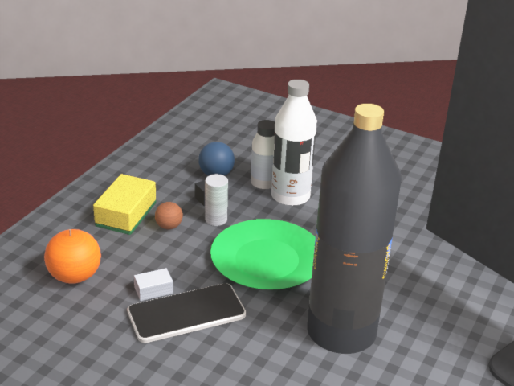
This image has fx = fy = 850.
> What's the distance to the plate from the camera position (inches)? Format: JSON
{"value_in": 47}
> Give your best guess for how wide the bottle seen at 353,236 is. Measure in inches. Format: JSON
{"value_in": 3}
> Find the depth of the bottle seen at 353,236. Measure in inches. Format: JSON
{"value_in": 37}
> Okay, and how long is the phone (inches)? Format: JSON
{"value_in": 6}
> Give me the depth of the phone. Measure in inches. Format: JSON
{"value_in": 42}
